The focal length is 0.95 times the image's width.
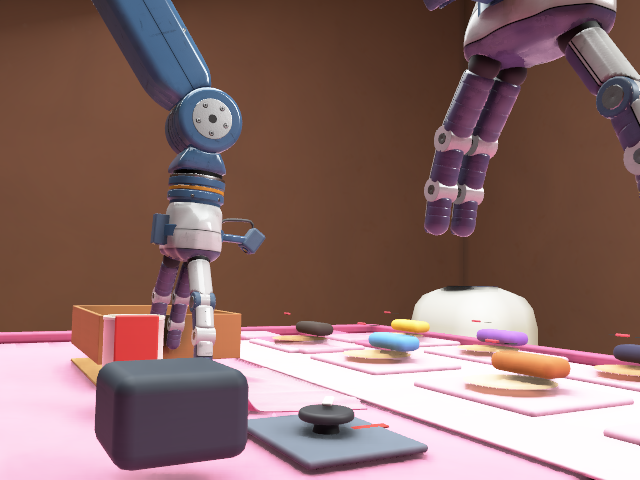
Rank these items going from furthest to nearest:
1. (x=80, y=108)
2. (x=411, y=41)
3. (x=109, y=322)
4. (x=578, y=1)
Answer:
1. (x=411, y=41)
2. (x=80, y=108)
3. (x=109, y=322)
4. (x=578, y=1)

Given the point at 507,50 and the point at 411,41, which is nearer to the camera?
the point at 507,50

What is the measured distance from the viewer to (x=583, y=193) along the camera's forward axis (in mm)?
2542

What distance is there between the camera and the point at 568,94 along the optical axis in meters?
2.63

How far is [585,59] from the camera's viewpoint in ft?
1.03

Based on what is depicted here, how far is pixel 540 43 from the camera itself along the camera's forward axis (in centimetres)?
34.0

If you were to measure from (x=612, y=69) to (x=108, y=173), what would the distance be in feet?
7.39

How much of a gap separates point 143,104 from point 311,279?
40.29 inches

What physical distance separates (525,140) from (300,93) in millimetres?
1064

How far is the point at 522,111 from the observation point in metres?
2.86

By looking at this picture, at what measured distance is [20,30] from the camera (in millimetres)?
2212

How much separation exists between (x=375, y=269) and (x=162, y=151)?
112.1 centimetres

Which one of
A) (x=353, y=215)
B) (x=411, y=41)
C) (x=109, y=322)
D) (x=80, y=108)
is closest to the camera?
(x=109, y=322)

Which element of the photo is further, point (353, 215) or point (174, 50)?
point (353, 215)

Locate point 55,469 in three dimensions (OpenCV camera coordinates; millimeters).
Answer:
(-173, 150, 399)

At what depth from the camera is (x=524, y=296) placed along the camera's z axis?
9.167 feet

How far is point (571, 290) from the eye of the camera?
8.437 ft

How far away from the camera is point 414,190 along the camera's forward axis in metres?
3.04

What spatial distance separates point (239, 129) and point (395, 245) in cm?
236.7

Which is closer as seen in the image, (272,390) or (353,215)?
(272,390)

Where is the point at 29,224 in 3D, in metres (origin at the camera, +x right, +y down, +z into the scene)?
(-1.045, -0.056, 2.195)

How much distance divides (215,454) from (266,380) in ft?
1.39

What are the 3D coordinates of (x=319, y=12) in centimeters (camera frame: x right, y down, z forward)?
(-0.2, -105.2, 282.1)
